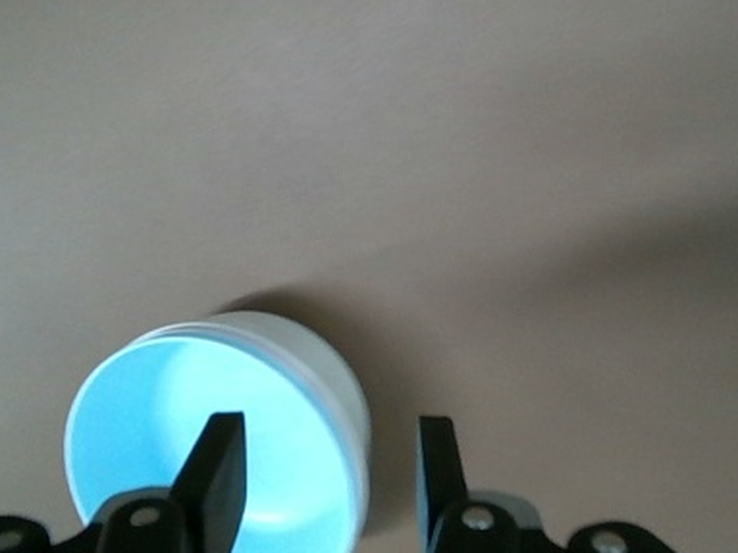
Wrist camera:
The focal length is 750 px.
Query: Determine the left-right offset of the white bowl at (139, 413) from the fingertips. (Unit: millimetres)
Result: Left 89 mm.
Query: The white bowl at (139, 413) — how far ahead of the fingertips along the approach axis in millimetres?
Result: 141 mm.
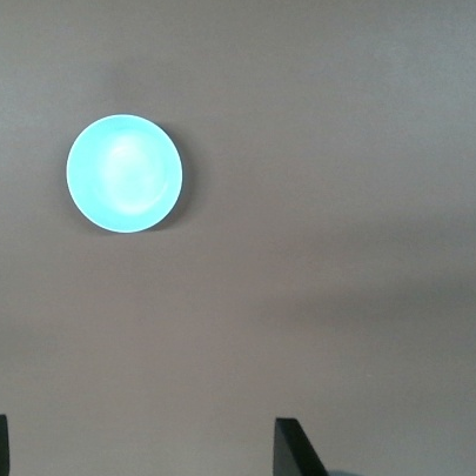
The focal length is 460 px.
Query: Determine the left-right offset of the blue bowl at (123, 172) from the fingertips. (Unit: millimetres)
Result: Left 44 mm.
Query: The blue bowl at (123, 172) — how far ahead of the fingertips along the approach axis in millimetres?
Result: 360 mm.
